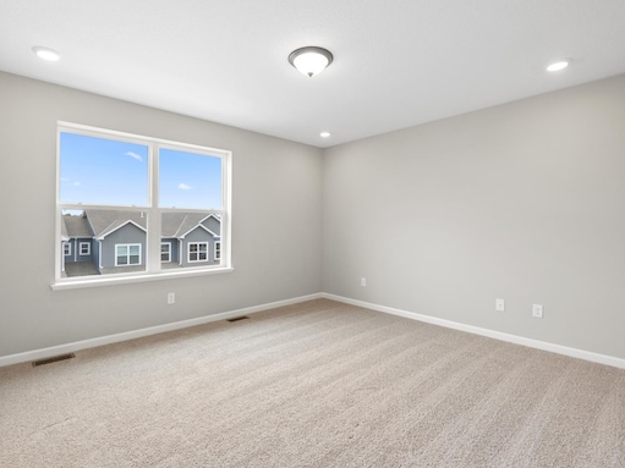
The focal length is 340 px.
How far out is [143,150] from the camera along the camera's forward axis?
371cm

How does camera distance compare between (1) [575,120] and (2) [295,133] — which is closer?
(1) [575,120]

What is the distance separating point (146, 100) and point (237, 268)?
224cm

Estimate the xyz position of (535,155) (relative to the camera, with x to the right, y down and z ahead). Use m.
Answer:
(2.19, -0.77, 3.44)

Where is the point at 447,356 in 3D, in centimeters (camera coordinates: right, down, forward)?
(123, 112, 320)

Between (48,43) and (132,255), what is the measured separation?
208cm

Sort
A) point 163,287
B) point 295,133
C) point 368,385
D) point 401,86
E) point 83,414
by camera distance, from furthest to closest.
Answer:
point 295,133 → point 163,287 → point 401,86 → point 368,385 → point 83,414

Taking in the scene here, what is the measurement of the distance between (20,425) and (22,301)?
1.32m

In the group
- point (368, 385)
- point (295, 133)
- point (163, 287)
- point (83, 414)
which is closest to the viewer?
point (83, 414)

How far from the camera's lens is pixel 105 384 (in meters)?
2.53

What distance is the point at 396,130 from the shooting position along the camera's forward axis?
180 inches

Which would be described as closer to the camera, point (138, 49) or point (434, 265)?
point (138, 49)

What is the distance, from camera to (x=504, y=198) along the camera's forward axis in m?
3.64

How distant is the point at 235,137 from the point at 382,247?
2.48 m

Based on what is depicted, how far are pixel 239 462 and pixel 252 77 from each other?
2809 mm

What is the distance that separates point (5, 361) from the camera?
9.18ft

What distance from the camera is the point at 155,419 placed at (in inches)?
82.5

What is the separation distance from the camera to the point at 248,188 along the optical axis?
4.58 metres

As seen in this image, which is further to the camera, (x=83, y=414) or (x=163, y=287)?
(x=163, y=287)

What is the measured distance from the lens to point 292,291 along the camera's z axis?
5.17 m

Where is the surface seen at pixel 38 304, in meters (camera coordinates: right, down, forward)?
(-2.45, 0.63, 2.96)

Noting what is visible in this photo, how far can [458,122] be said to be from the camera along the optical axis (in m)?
3.97

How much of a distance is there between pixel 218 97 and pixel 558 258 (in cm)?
364
